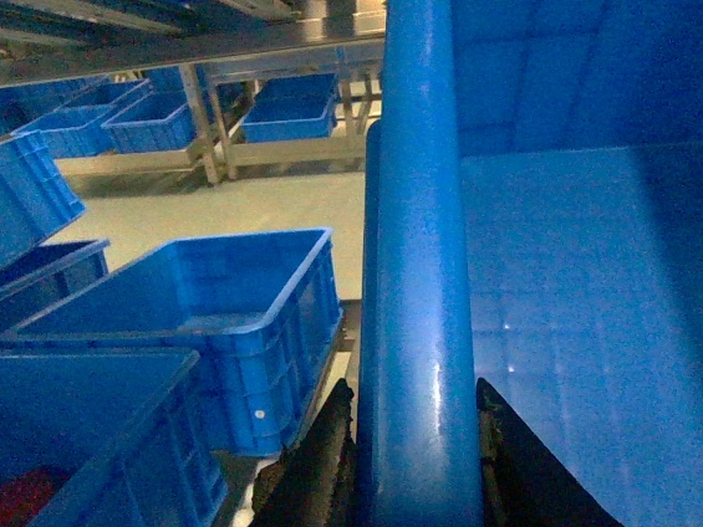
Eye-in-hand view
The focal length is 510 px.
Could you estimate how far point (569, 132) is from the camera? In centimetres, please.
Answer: I'd say 26.2 centimetres.
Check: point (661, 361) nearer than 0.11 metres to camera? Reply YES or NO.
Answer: NO
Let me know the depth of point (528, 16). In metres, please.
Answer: That's 0.217 metres.
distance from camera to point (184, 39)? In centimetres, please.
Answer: It's 74.5 centimetres away.
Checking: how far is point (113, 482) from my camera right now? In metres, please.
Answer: About 0.351 metres from the camera.
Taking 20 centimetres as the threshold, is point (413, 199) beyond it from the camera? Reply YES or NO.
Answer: NO
